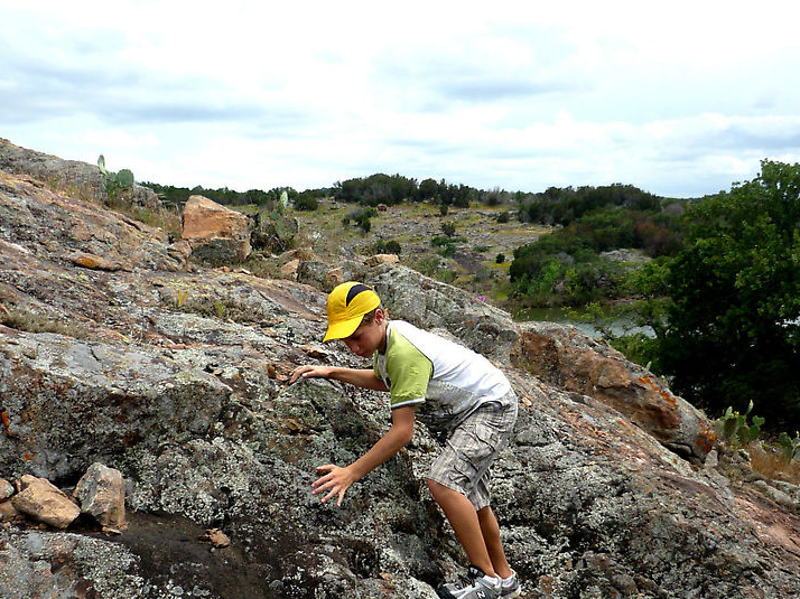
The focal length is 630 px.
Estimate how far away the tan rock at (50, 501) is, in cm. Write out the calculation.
Edges: (19, 485), (79, 514)
Real size ≈ 29.0 cm
Size in the image = √((79 − 19)² + (514 − 485)²) = 67 px
Depth = focal length × real size / size in the image = 630 × 29.0 / 67 = 272.7 cm
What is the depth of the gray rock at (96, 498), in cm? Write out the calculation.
Edges: (102, 463), (102, 530)
Real size ≈ 30.6 cm
Size in the image = 530 − 463 = 67 px
Depth = focal length × real size / size in the image = 630 × 30.6 / 67 = 287.7 cm
